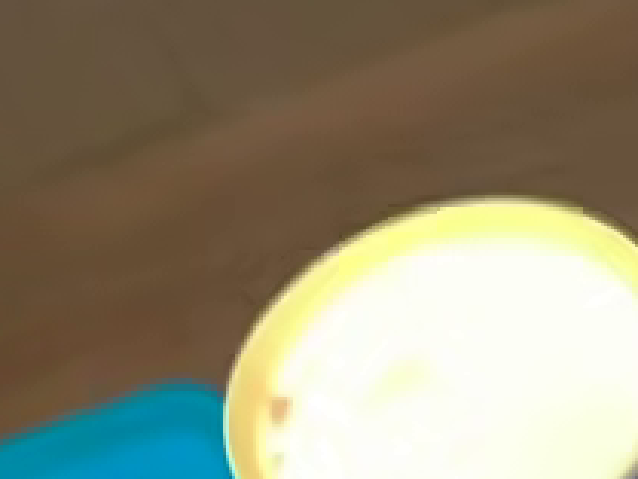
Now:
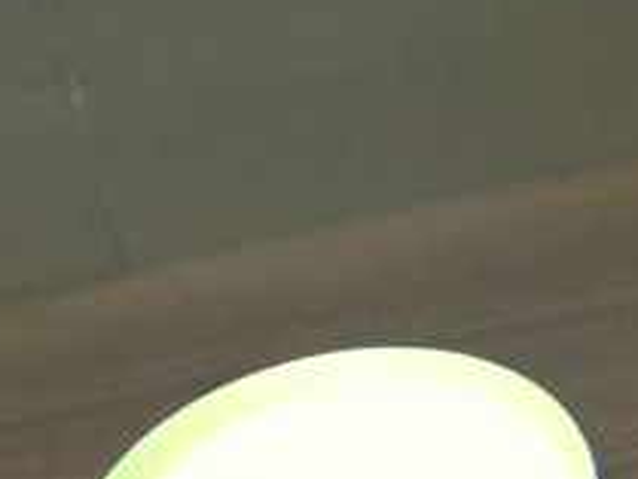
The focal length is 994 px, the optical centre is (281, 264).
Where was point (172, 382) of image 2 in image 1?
[273, 242]
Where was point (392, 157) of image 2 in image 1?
out of view
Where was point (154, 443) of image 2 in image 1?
[274, 322]
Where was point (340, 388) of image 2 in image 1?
[435, 247]
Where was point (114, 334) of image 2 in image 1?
[207, 194]
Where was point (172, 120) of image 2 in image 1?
out of view
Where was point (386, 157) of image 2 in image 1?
out of view
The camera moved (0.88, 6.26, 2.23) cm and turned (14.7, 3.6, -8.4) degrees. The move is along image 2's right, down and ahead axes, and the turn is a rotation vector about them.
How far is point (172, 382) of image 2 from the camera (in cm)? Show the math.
In image 1: (273, 242)
Lens distortion: small
Without the rotation = (273, 242) rotated by (-14.7, -3.6, 8.4) degrees = (193, 495)
Parallax in y = 495 - 382 = 113 px
Pixels from centre = 495 - 264 = 231 px
Depth = (focal length * move down - pixels from centre * move ahead) / parallax = (994 * 6.26 - 231 * 2.23) / 113 = (6222.44 - 515.13) / 113 = 5707.31 / 113 = 50.5 cm
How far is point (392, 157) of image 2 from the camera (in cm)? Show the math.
In image 1: out of view, so can't triangulate
Depth ~ 61.5 cm
